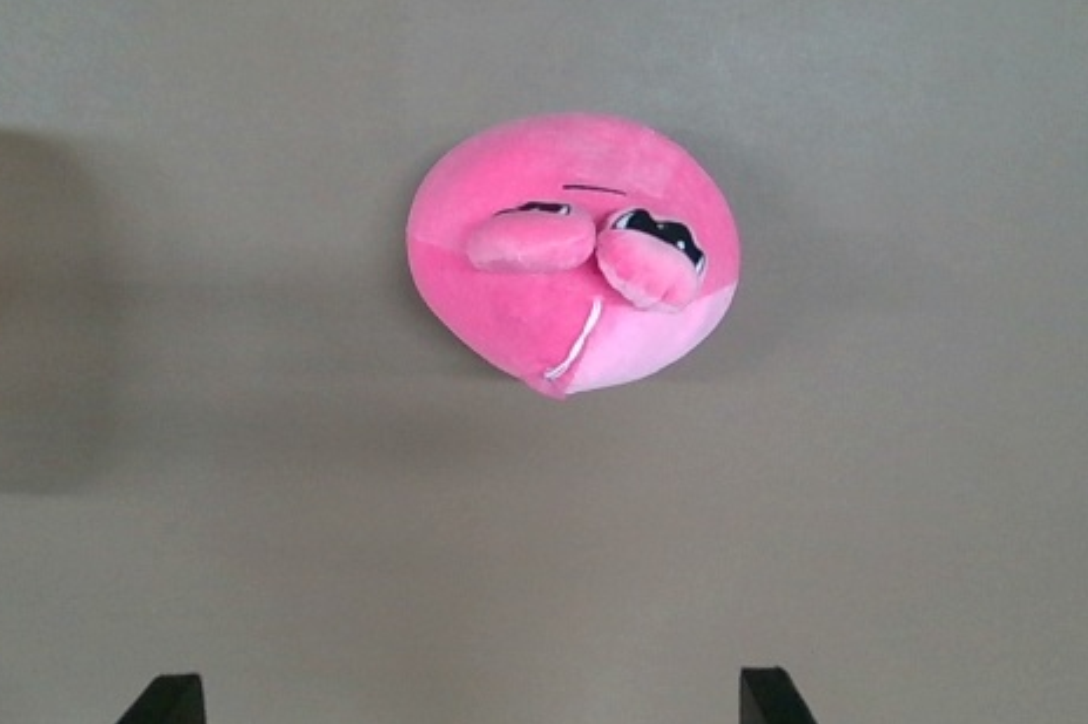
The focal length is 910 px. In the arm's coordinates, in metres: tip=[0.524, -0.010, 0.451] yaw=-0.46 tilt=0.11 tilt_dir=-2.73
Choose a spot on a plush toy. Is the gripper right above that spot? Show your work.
Plush toy: pixel (570, 237)
Spot straight below the gripper: (551, 347)
Gap right in the image: about 0.011 m
Gap up in the image: about 0.060 m
Image right, in the arm's axes = (cos(yaw), sin(yaw)) = (cos(-0.46), sin(-0.46)) = (0.896, -0.444)
Image up, in the arm's axes = (-sin(yaw), cos(yaw)) = (0.444, 0.896)
Move = gap right * image right + gap up * image up = 0.011 * (0.896, -0.444) + 0.060 * (0.444, 0.896) = (0.036, 0.049) m
Target = tip + move = (0.524, -0.010) + (0.036, 0.049) = (0.560, 0.039) m
Distance to move = sqrt(0.036^2 + 0.049^2) = 0.061 m
Lined up (within 0.02 m)? 0.061 >= 0.02, so no
